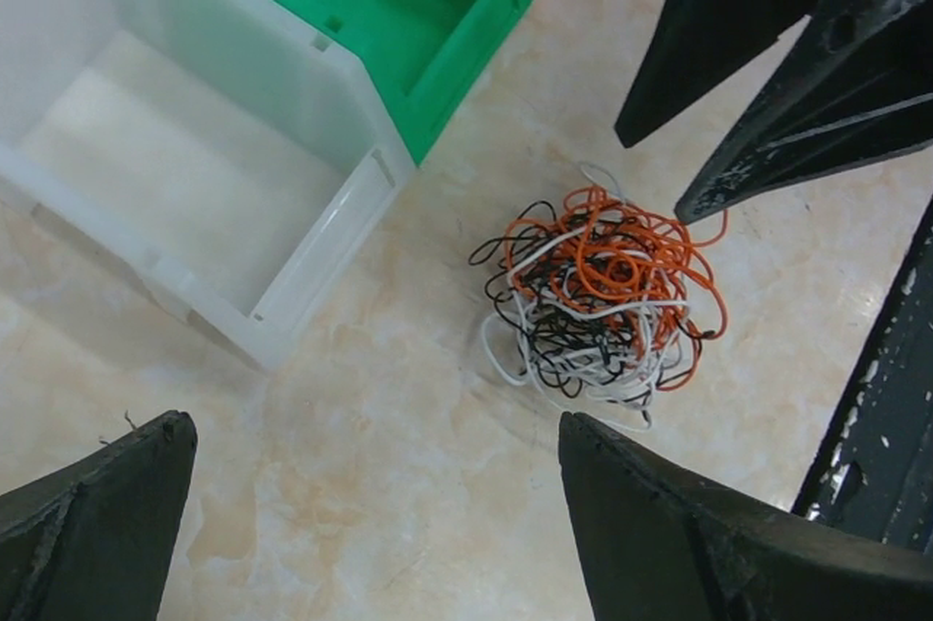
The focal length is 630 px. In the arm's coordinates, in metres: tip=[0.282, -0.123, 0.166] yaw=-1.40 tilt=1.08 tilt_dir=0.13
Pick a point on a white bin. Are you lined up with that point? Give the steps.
White bin: at (169, 117)
Where the gripper would land if it went straight down: (351, 455)
Offset right in the image ≈ -0.095 m
Offset up in the image ≈ 0.169 m
Image right, in the arm's axes = (cos(yaw), sin(yaw)) = (cos(-1.40), sin(-1.40)) = (0.170, -0.985)
Image up, in the arm's axes = (-sin(yaw), cos(yaw)) = (0.985, 0.170)
Move = offset right * image right + offset up * image up = -0.095 * (0.170, -0.985) + 0.169 * (0.985, 0.170) = (0.150, 0.122) m
Goal = tip + move = (0.282, -0.123) + (0.150, 0.122) = (0.432, -0.001) m
Distance to move = sqrt(0.150^2 + 0.122^2) = 0.193 m
Lined up (within 0.02 m)? 0.193 >= 0.02, so no
